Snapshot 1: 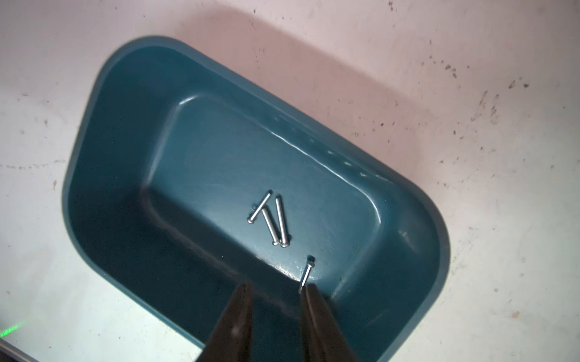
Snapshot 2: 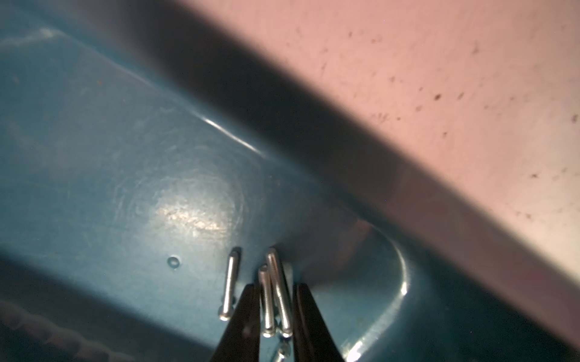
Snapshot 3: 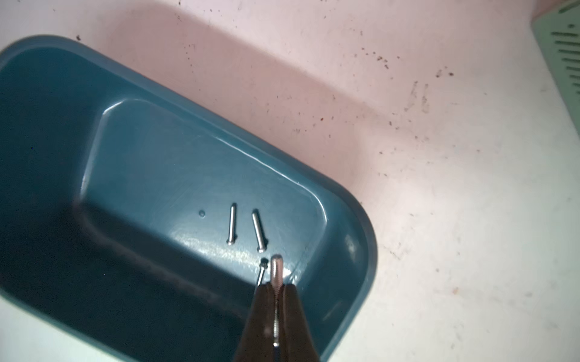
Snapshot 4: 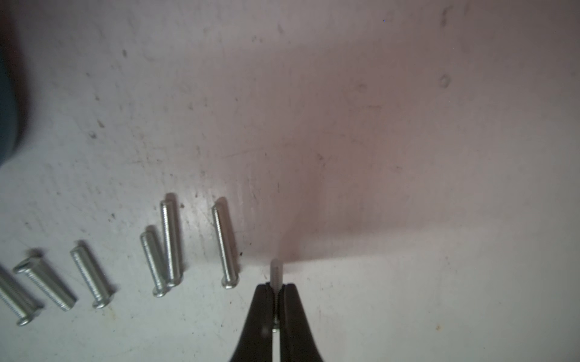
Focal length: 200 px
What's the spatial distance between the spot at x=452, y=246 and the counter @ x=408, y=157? approximately 0.063 m
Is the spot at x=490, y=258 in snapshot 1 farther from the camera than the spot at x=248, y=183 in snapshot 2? yes
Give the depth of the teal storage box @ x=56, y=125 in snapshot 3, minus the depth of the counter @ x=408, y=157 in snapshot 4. 0.060 m
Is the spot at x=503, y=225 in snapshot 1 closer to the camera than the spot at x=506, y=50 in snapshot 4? no
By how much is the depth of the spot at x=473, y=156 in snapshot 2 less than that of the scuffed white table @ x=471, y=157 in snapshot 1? 0.082 m
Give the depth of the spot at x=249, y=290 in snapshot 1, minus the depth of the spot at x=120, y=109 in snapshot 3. -0.086 m
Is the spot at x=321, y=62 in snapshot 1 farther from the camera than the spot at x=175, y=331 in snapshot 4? yes
